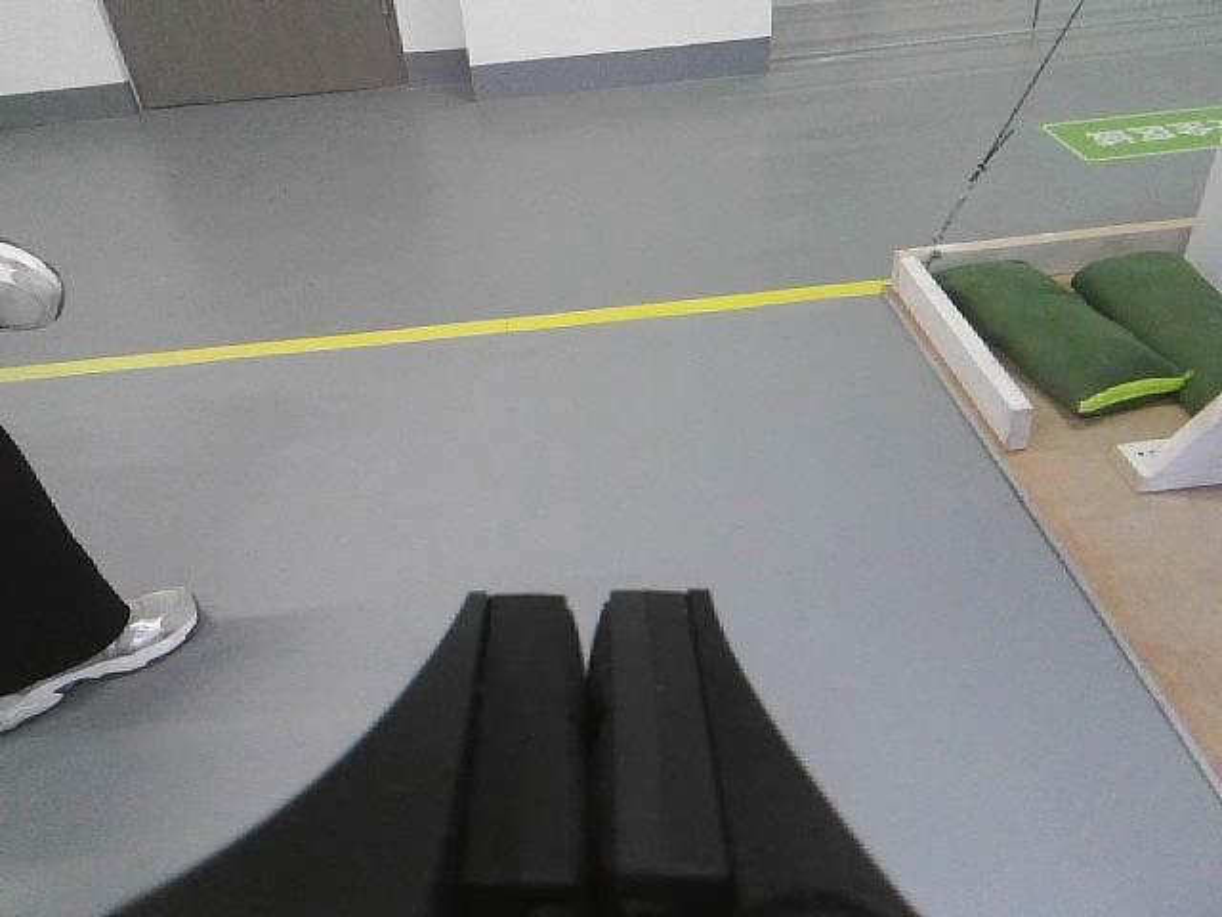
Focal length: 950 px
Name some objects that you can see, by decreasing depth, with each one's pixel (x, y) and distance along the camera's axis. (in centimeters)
1. gray door: [176, 52]; 333.9 cm
2. green pillow: [1161, 298]; 160.1 cm
3. green pillow: [1077, 356]; 149.5 cm
4. white wooden frame: [1192, 455]; 131.3 cm
5. white sneaker: [159, 623]; 130.7 cm

